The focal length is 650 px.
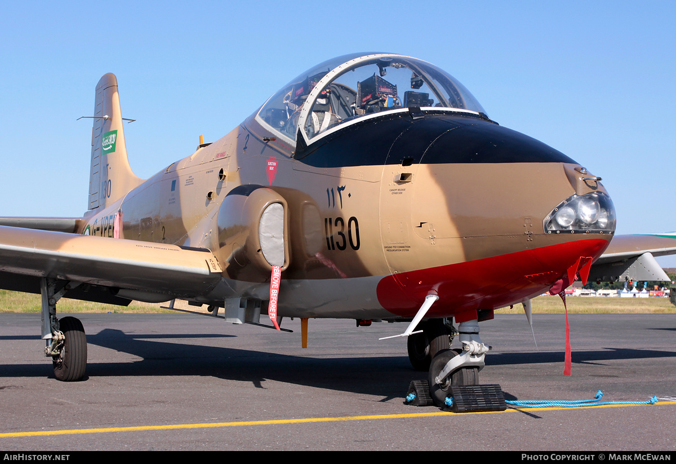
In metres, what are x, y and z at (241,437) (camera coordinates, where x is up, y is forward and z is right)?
(-1.54, 4.87, -0.73)

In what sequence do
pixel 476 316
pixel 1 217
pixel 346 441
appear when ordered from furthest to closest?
pixel 1 217, pixel 476 316, pixel 346 441

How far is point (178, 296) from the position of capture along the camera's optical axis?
8.75 meters

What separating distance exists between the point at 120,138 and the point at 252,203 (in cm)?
887

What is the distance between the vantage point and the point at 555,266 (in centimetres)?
517

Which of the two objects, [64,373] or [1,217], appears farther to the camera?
[1,217]

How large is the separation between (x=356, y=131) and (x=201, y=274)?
101 inches

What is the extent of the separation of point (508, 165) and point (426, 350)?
17.1 ft

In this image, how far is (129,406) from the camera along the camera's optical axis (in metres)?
6.38

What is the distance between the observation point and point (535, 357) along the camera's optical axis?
1200 cm

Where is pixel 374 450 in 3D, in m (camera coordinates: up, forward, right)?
(-1.50, 4.46, 0.25)

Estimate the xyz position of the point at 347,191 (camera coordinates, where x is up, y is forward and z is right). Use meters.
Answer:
(0.39, 6.18, 0.09)

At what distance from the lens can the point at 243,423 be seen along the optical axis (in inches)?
215

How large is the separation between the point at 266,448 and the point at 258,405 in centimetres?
203

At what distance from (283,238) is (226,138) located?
2747 millimetres

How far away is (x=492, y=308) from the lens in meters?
6.08

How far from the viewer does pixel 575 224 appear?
5.01 meters

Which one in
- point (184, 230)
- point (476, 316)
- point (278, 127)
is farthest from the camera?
point (184, 230)

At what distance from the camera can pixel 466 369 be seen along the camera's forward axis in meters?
6.17

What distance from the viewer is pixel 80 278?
802 cm

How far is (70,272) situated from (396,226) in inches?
169

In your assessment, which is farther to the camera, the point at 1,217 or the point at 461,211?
the point at 1,217

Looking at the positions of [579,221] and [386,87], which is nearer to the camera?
[579,221]
